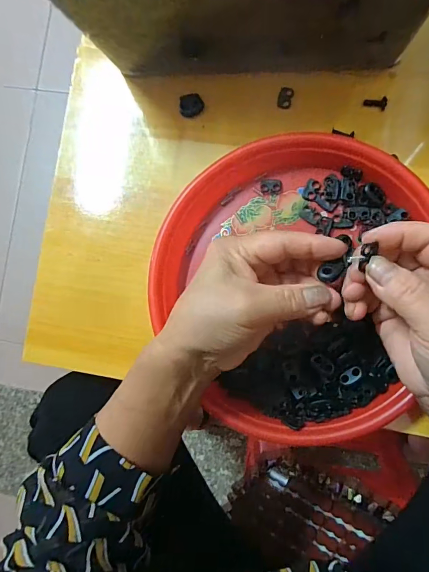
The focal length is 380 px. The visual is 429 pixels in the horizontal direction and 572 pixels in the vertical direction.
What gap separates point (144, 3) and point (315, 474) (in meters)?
0.519

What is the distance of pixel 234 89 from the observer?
13.63 inches

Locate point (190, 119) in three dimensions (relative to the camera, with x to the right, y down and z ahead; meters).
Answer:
(-0.019, -0.146, 0.349)

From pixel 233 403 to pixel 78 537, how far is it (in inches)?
5.44

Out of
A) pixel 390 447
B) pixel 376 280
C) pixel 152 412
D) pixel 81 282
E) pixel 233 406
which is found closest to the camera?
pixel 376 280

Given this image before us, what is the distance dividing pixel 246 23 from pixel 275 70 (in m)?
0.043

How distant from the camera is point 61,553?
0.256m

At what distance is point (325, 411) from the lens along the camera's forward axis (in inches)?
11.28

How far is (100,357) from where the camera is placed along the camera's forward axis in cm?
38.7

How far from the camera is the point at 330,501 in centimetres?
46.5

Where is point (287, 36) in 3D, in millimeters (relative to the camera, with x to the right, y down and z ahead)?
(63, -208, 326)

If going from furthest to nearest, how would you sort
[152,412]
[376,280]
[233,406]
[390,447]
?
[390,447] → [233,406] → [152,412] → [376,280]

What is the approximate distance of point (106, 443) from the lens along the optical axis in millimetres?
262

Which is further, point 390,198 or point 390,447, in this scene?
point 390,447

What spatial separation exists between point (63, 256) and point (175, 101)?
172 millimetres

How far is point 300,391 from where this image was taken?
0.966 feet

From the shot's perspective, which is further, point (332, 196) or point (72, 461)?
point (332, 196)

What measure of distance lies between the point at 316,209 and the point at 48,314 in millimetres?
260

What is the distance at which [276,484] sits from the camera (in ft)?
1.582

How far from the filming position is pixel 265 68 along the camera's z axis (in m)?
0.343

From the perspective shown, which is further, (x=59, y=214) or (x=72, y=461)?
(x=59, y=214)

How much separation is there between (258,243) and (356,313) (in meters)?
0.076

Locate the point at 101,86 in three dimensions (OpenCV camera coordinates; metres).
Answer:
(-0.106, -0.190, 0.389)
